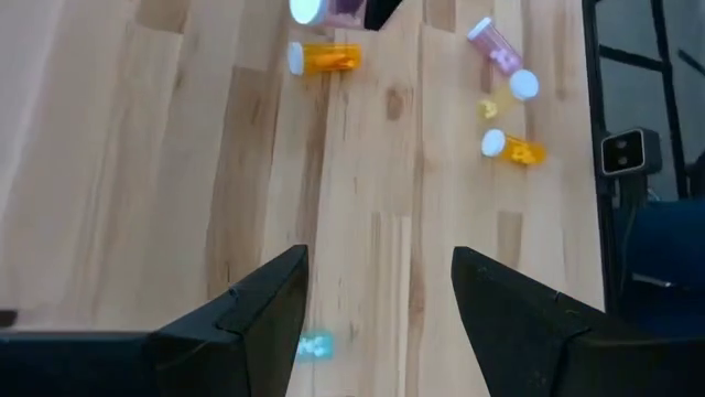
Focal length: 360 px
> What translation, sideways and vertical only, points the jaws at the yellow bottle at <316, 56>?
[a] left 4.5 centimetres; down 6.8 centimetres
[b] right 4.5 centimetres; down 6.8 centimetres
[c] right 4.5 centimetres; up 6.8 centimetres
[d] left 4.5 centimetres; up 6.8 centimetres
d
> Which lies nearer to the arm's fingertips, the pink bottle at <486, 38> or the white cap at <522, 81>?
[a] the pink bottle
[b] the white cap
b
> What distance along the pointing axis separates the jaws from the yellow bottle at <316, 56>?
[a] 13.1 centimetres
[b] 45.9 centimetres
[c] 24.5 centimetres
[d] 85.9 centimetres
c
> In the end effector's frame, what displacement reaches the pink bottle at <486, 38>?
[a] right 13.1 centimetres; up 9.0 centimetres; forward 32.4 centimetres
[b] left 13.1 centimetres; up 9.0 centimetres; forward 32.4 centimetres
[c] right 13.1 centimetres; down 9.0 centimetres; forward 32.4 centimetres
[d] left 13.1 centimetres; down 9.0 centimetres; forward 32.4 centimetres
a
